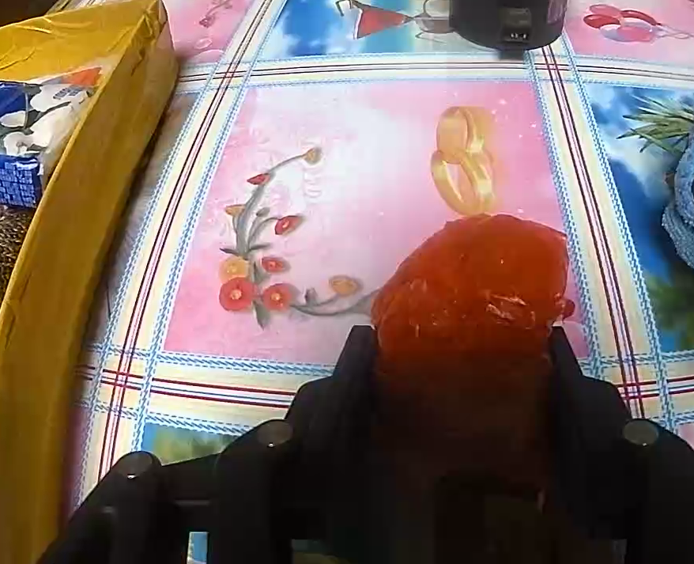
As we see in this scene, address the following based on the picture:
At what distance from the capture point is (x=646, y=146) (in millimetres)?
161

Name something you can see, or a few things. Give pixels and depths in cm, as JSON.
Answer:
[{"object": "patterned tablecloth", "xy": [341, 170], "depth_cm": 17.5}, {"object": "yellow cardboard box", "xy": [65, 233], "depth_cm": 13.9}, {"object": "crumpled red plastic bag", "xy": [476, 289], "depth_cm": 10.6}]

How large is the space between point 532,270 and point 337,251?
0.225ft

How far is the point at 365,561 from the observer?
11.0cm

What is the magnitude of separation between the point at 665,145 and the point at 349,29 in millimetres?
163

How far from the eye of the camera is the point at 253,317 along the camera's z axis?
15.0cm

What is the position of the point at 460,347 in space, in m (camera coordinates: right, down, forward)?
(0.024, 0.014, 0.102)

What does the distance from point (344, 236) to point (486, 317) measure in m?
0.070

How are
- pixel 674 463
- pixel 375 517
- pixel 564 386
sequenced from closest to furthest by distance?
pixel 674 463 → pixel 564 386 → pixel 375 517

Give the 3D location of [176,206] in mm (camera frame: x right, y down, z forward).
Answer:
(-67, -27, 179)

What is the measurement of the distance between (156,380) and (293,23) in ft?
0.634

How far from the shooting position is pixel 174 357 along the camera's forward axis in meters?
0.147

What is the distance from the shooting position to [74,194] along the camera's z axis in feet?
0.471

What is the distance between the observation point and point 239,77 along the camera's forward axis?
21.5 centimetres

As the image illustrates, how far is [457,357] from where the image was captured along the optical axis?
102mm

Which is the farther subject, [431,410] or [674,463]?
[431,410]

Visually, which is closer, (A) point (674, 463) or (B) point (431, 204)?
(A) point (674, 463)

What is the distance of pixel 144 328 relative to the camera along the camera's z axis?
6.05 inches
